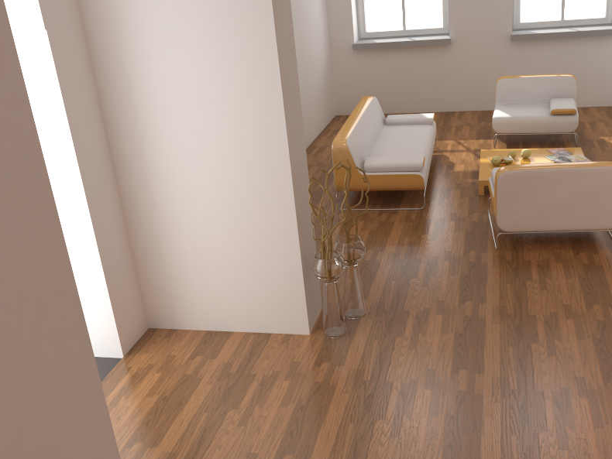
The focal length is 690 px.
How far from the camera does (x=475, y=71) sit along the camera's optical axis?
9201 mm

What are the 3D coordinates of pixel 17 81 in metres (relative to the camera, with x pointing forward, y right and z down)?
(1.72, -0.71, -0.36)

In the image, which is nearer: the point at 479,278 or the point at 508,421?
the point at 508,421

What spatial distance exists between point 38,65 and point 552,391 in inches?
127

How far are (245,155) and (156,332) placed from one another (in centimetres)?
141

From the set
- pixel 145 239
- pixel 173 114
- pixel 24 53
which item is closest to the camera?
pixel 24 53

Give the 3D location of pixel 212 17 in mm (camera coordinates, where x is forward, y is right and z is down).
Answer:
(3716, -501, -1142)

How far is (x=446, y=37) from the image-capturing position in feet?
30.1

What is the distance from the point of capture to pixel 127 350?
440cm

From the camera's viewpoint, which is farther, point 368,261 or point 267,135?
point 368,261

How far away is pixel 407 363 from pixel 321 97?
5759 millimetres

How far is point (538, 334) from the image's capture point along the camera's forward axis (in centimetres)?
408

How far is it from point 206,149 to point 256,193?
1.26 ft

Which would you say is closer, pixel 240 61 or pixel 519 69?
pixel 240 61

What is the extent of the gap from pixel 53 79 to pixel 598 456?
331 cm

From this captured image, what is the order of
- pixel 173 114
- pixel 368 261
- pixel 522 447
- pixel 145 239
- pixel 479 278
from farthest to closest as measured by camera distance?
pixel 368 261, pixel 479 278, pixel 145 239, pixel 173 114, pixel 522 447

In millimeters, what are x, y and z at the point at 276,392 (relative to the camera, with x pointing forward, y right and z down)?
(3828, -161, 908)

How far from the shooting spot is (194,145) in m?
4.04

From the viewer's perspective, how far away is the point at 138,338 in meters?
4.53

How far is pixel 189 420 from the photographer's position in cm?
368

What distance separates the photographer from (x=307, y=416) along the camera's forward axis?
360 cm

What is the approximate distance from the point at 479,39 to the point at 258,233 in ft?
19.9

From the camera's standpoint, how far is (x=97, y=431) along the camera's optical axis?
207cm
